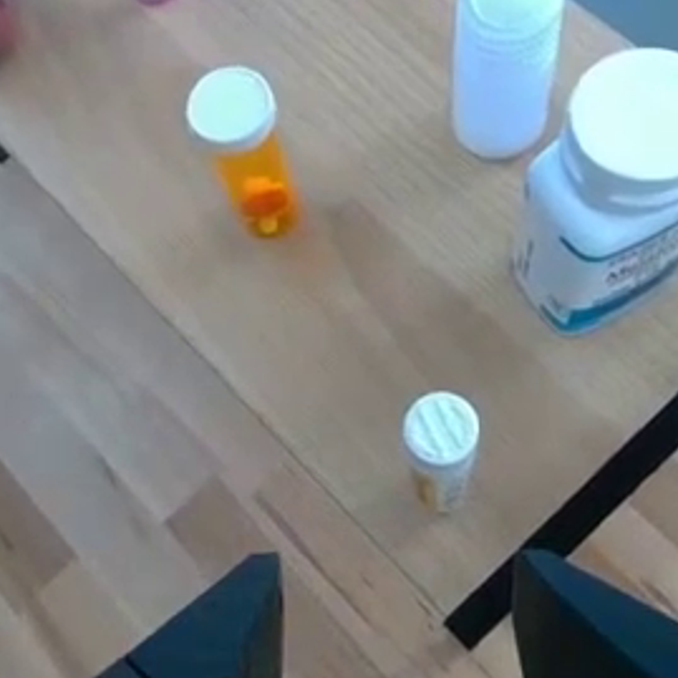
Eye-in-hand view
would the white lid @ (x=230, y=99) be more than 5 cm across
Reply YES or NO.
NO
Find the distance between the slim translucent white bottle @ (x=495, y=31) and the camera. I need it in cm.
Approx. 24.2 cm
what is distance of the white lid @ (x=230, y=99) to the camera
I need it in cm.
Approx. 24.4 cm
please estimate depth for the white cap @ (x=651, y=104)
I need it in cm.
Approx. 20.2 cm
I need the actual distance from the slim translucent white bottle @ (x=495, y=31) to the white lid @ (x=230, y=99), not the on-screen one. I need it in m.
Approx. 0.081 m
